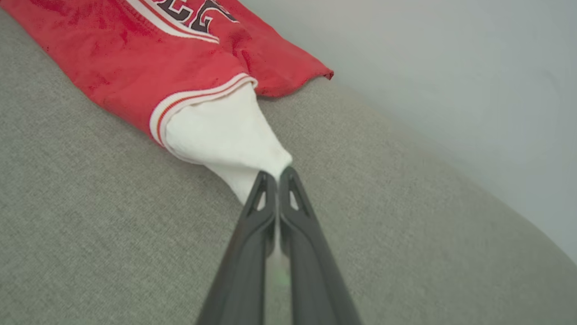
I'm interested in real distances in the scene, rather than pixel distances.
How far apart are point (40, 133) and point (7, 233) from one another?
7.2cm

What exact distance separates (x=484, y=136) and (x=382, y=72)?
18.5 cm

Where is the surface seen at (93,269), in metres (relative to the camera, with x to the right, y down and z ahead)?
(-0.116, 0.064, 0.155)

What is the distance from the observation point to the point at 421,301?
21.1 centimetres

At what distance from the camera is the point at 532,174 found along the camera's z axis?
426mm

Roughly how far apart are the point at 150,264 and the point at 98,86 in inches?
5.62

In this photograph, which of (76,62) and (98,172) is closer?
(98,172)

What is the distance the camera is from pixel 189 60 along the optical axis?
205 millimetres

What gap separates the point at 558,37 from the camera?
1.029 feet

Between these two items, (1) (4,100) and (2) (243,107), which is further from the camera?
(1) (4,100)

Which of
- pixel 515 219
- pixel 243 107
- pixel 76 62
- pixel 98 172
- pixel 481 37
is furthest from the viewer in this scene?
pixel 481 37

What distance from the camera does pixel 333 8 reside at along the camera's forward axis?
1.397 ft

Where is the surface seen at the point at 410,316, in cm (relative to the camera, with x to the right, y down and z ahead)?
(8.9, 11.2, 20.3)

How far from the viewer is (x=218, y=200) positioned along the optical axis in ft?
0.65

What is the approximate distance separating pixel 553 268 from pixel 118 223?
411mm

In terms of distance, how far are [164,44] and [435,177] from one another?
29.0cm

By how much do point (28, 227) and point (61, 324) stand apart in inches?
2.43

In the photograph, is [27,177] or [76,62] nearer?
[27,177]

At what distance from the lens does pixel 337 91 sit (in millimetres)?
325

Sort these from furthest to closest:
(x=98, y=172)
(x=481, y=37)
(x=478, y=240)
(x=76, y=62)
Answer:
(x=481, y=37)
(x=478, y=240)
(x=76, y=62)
(x=98, y=172)

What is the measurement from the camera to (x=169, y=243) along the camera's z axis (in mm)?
174

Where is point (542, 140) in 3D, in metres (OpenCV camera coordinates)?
(0.357, -0.032, 0.390)

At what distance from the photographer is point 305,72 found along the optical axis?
0.30 m
